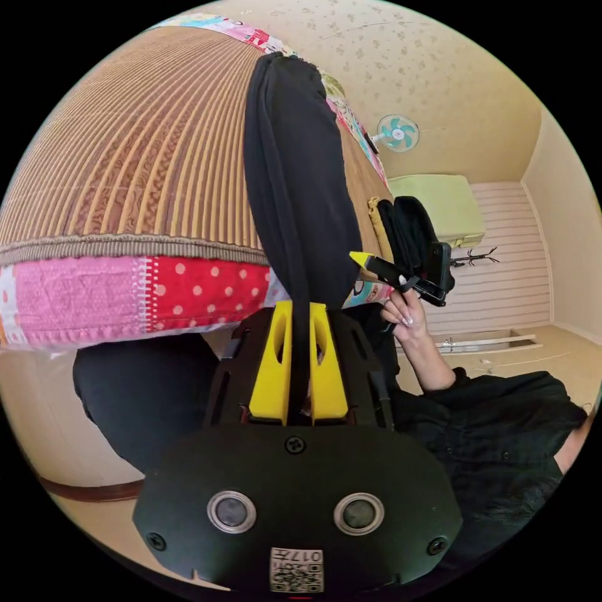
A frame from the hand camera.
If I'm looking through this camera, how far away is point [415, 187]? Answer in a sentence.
I'd say 59.9 in.
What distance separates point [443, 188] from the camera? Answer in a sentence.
It's 54.5 in away.
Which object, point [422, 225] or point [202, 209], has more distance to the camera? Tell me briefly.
Point [422, 225], I'd say.
